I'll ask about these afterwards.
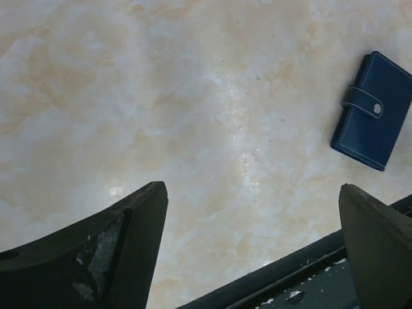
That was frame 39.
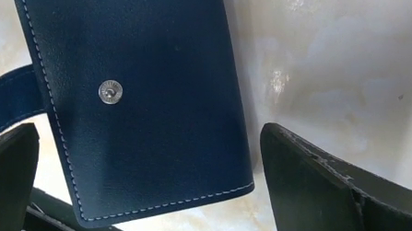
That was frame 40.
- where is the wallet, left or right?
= left
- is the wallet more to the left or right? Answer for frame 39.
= right
